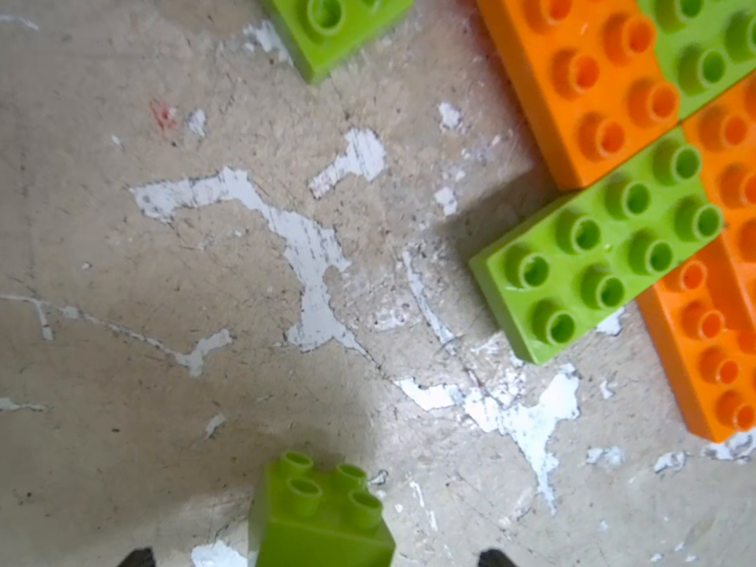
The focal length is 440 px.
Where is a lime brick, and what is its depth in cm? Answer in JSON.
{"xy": [595, 249], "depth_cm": 11.4}
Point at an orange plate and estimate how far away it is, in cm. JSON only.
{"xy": [572, 33], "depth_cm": 10.9}
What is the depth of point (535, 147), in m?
0.132
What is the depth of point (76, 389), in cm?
11.9
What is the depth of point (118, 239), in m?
0.116
